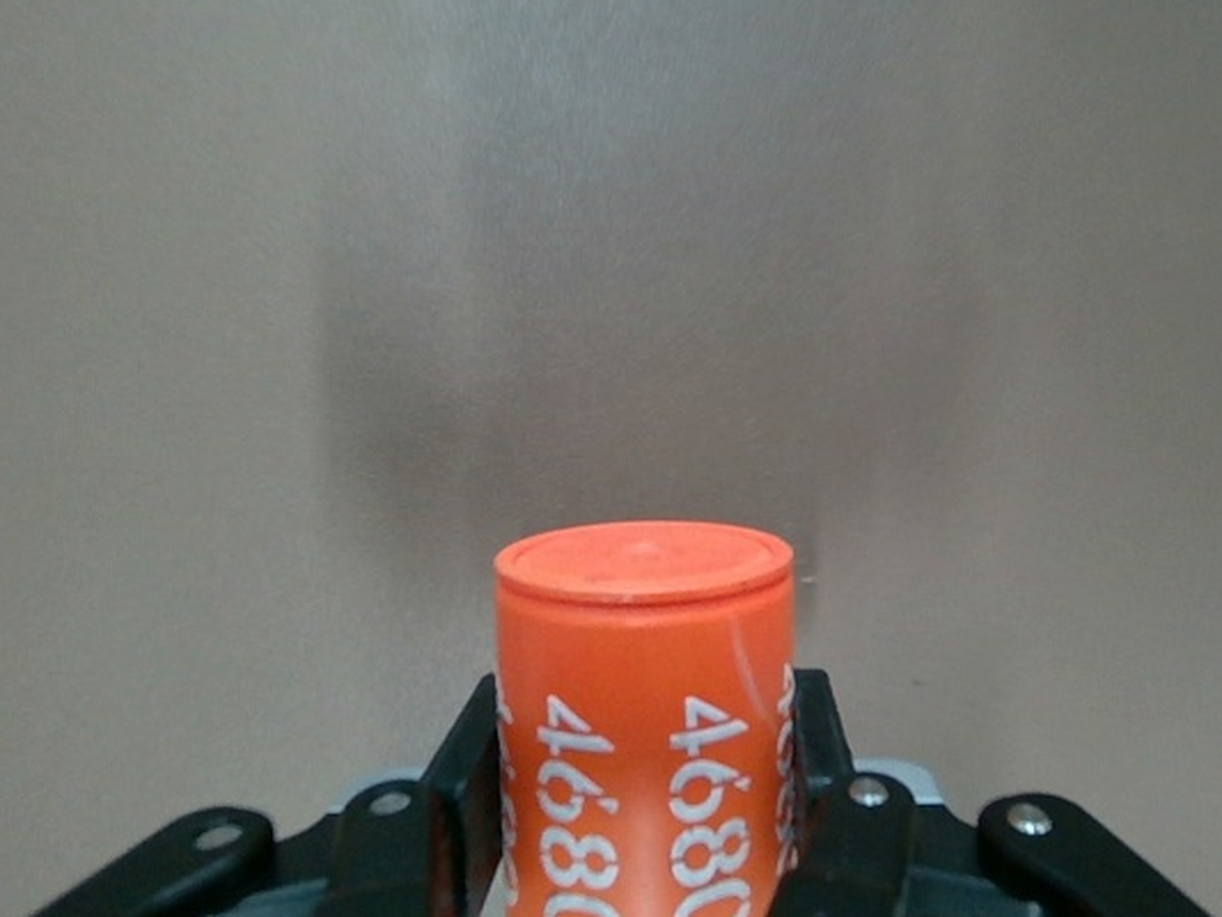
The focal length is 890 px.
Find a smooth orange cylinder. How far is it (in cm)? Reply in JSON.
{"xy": [645, 636], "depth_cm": 10.9}
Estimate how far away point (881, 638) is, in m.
0.187
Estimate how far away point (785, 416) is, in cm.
18.4
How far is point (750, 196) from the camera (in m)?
0.184
